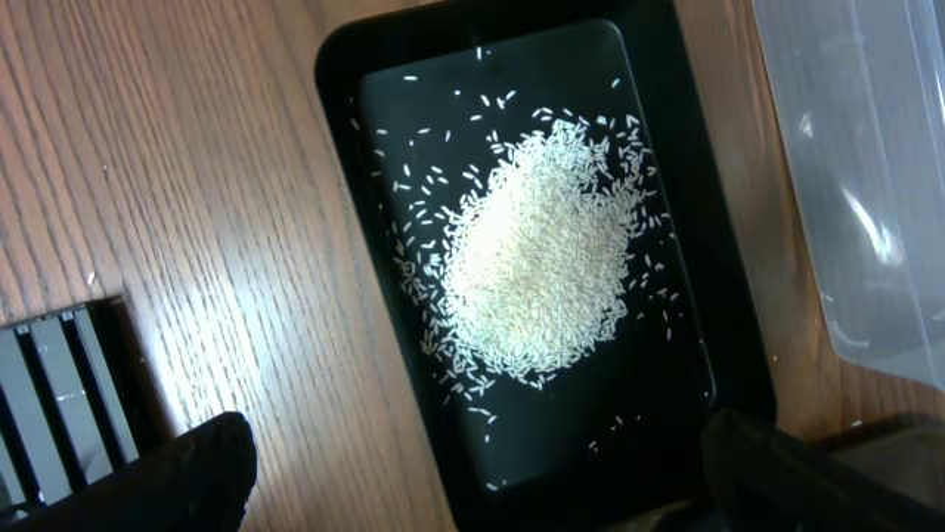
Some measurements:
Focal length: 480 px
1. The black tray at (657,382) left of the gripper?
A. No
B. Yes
A. No
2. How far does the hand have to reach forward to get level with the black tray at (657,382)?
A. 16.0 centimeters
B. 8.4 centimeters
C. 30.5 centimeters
A. 16.0 centimeters
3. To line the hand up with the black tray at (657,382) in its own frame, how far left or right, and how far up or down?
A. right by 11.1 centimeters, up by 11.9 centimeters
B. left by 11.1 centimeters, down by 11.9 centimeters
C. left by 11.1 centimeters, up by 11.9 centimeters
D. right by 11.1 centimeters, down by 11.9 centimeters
D. right by 11.1 centimeters, down by 11.9 centimeters
